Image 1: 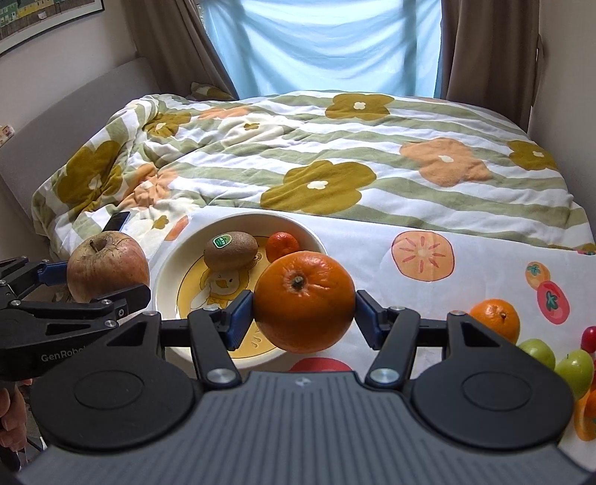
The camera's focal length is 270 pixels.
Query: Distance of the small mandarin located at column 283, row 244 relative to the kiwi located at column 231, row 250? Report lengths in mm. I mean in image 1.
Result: It comes to 56 mm.
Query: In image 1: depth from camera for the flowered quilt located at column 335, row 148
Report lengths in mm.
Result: I'd estimate 826 mm.
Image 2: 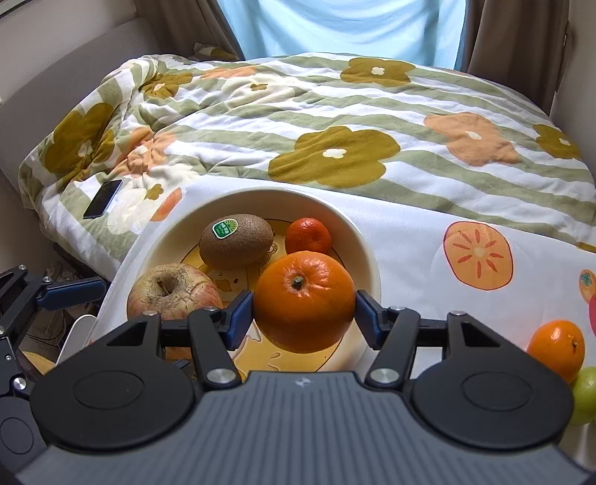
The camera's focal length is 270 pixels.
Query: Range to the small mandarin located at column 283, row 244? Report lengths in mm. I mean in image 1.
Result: Close to 295 mm.
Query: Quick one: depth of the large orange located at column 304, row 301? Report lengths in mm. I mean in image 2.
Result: It's 117 mm away.
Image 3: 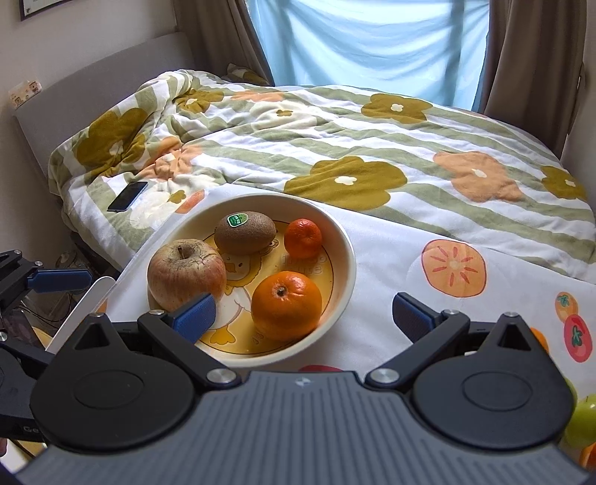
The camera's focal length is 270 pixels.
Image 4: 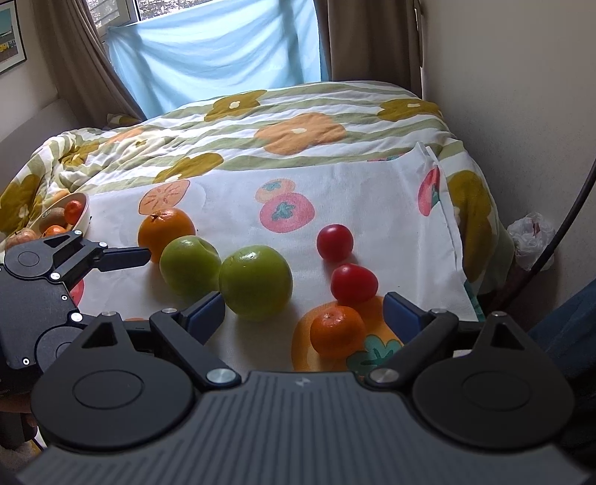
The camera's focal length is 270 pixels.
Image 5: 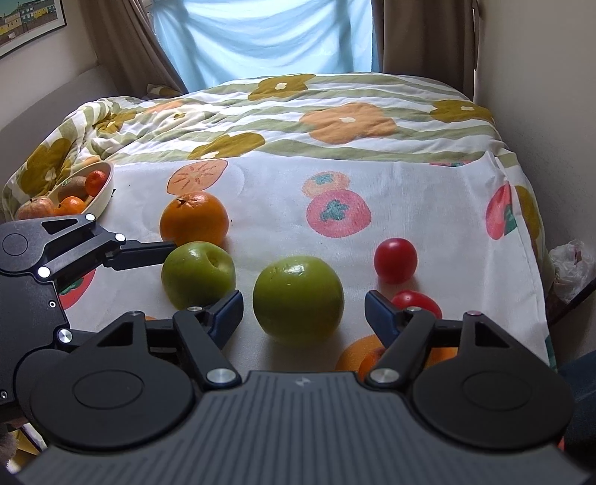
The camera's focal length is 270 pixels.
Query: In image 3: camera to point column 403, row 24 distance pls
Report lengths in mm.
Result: 1026 mm from the camera.
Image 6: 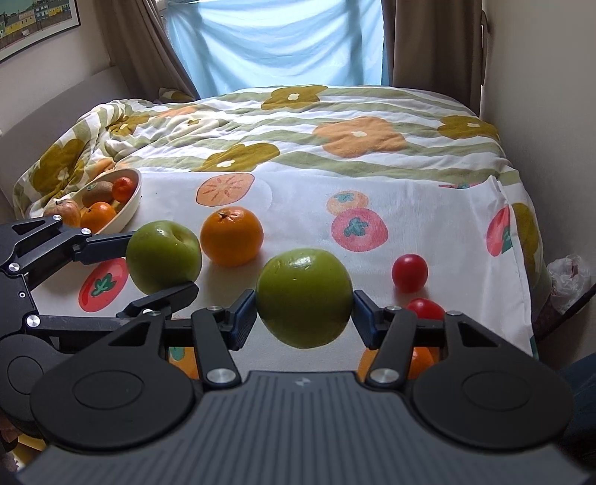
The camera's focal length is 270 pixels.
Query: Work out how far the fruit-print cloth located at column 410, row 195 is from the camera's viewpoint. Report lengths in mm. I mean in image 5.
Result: Its depth is about 250 mm.
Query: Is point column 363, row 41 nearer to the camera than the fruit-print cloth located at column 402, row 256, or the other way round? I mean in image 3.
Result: It's the fruit-print cloth located at column 402, row 256.
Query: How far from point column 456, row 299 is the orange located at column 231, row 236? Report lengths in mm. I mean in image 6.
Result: Roughly 201 mm.
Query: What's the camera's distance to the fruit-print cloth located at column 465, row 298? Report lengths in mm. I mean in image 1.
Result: It's about 258 mm away.
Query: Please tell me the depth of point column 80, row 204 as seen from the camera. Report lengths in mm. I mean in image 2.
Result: Its depth is about 581 mm.
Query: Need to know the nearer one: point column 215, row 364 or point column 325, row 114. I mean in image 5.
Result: Point column 215, row 364.
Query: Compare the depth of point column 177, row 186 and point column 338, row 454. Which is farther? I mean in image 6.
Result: That's point column 177, row 186.
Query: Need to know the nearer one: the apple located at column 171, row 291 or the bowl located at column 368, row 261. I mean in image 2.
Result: The apple is nearer the lens.
